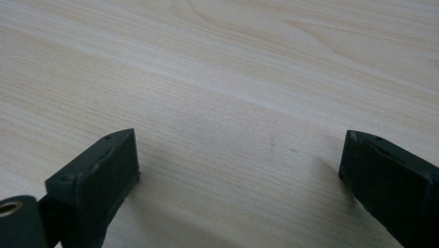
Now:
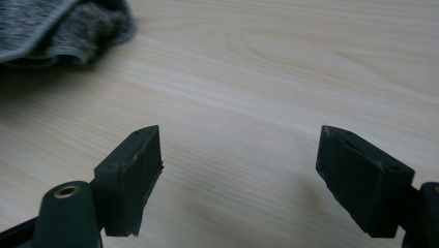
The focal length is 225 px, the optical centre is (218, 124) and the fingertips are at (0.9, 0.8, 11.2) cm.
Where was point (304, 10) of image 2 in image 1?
out of view
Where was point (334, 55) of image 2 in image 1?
[283, 23]
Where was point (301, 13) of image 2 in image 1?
out of view
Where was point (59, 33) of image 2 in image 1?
out of view
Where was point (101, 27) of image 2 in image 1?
out of view
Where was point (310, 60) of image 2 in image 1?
[257, 27]
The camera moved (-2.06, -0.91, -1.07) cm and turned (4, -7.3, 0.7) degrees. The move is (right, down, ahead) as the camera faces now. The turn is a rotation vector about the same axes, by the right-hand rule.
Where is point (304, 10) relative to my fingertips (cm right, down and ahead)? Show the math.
Match in image 1: out of view, so can't triangulate
Depth ≈ 18.4 cm
Right of the camera = (x - centre x) · depth / focal length = (304 - 218) · 18.4 / 225 = 7.0 cm
Down from the camera = (y - centre y) · depth / focal length = (10 - 124) · 18.4 / 225 = -9.3 cm
From the fingertips = (right, down, depth) - fingertips = (7.0, -9.3, 18.4) - (0.9, 0.8, 11.2) = (6.1, -10.1, 7.2) cm
Between the fingers? no
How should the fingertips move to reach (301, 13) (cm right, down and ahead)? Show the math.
Match in image 1: out of view, so can't triangulate
Depth ≈ 18.2 cm
Right of the camera = (x - centre x) · depth / focal length = (301 - 218) · 18.2 / 225 = 6.7 cm
Down from the camera = (y - centre y) · depth / focal length = (13 - 124) · 18.2 / 225 = -9.0 cm
From the fingertips = (right, down, depth) - fingertips = (6.7, -9.0, 18.2) - (0.9, 0.8, 11.2) = (5.8, -9.8, 7.0) cm
Between the fingers? no
